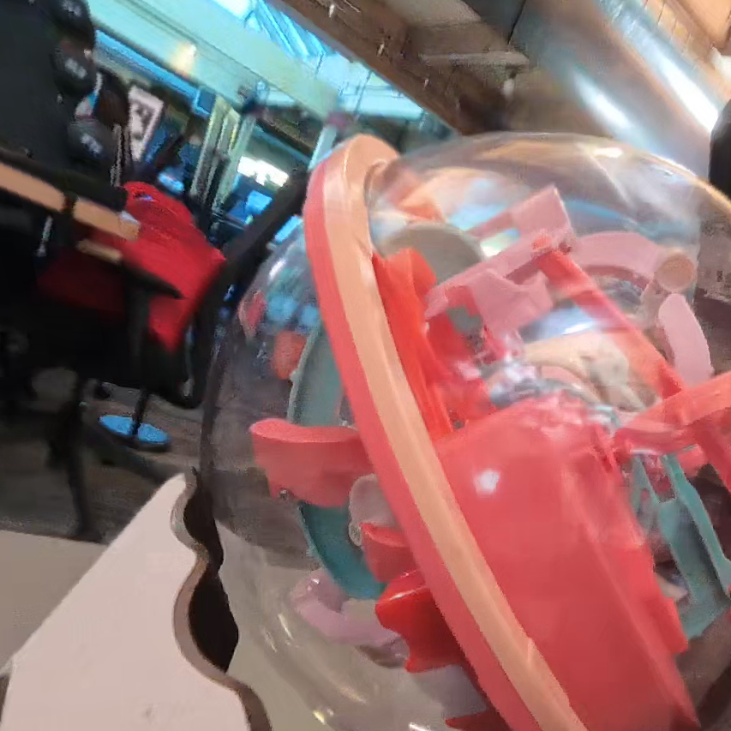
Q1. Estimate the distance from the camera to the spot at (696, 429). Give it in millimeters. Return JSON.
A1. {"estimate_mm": 99}

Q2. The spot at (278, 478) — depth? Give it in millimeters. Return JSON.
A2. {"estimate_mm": 115}

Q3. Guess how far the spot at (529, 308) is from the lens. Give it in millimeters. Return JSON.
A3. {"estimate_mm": 111}

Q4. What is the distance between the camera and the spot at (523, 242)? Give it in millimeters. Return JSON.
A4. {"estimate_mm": 118}

